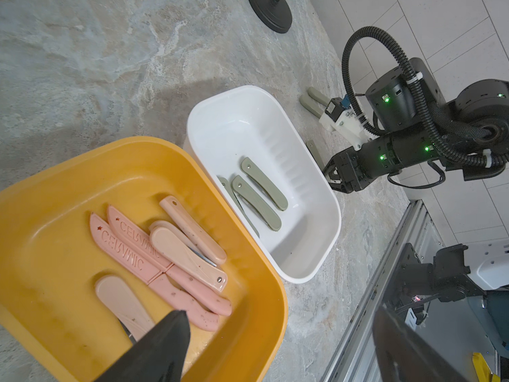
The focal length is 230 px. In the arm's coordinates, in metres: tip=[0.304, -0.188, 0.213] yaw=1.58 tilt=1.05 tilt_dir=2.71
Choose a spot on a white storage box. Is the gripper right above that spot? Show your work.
White storage box: at (238, 124)
Going straight down, the gripper lands at: (172, 304)
Offset right in the image ≈ 0.051 m
Offset up in the image ≈ 0.236 m
Image right, in the arm's axes = (cos(yaw), sin(yaw)) = (cos(1.58), sin(1.58)) = (-0.009, 1.000)
Image up, in the arm's axes = (-sin(yaw), cos(yaw)) = (-1.000, -0.009)
Move = offset right * image right + offset up * image up = 0.051 * (-0.009, 1.000) + 0.236 * (-1.000, -0.009) = (-0.236, 0.049) m
New position = tip + move = (0.304, -0.188) + (-0.236, 0.049) = (0.068, -0.139) m
Length of the move = sqrt((-0.236)^2 + 0.049^2) = 0.241 m
Lined up (within 0.02 m)? 0.241 >= 0.02, so no
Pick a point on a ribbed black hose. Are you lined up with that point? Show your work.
Ribbed black hose: at (458, 157)
Going straight down, the gripper lands at: (172, 304)
Offset right in the image ≈ 0.235 m
Offset up in the image ≈ 0.145 m
Image right, in the arm's axes = (cos(yaw), sin(yaw)) = (cos(1.58), sin(1.58)) = (-0.009, 1.000)
Image up, in the arm's axes = (-sin(yaw), cos(yaw)) = (-1.000, -0.009)
Move = offset right * image right + offset up * image up = 0.235 * (-0.009, 1.000) + 0.145 * (-1.000, -0.009) = (-0.147, 0.234) m
New position = tip + move = (0.304, -0.188) + (-0.147, 0.234) = (0.157, 0.046) m
Length of the move = sqrt((-0.147)^2 + 0.234^2) = 0.276 m
Lined up (within 0.02 m)? 0.276 >= 0.02, so no
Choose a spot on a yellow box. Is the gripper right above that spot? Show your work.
Yellow box: at (36, 263)
Going straight down, the gripper lands at: (172, 304)
Offset right in the image ≈ -0.111 m
Offset up in the image ≈ 0.029 m
Image right, in the arm's axes = (cos(yaw), sin(yaw)) = (cos(1.58), sin(1.58)) = (-0.009, 1.000)
Image up, in the arm's axes = (-sin(yaw), cos(yaw)) = (-1.000, -0.009)
Move = offset right * image right + offset up * image up = -0.111 * (-0.009, 1.000) + 0.029 * (-1.000, -0.009) = (-0.028, -0.111) m
New position = tip + move = (0.304, -0.188) + (-0.028, -0.111) = (0.276, -0.299) m
Length of the move = sqrt((-0.028)^2 + (-0.111)^2) = 0.114 m
Lined up (within 0.02 m)? 0.114 >= 0.02, so no
